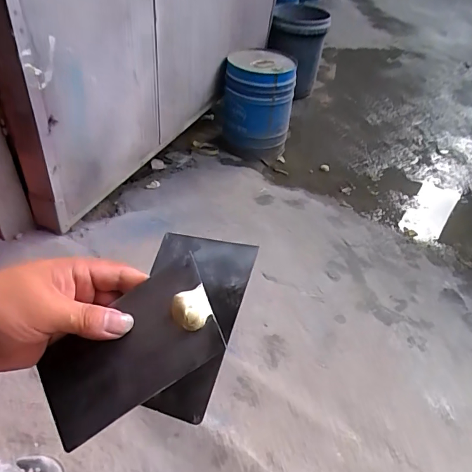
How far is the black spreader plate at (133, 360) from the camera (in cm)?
28.9
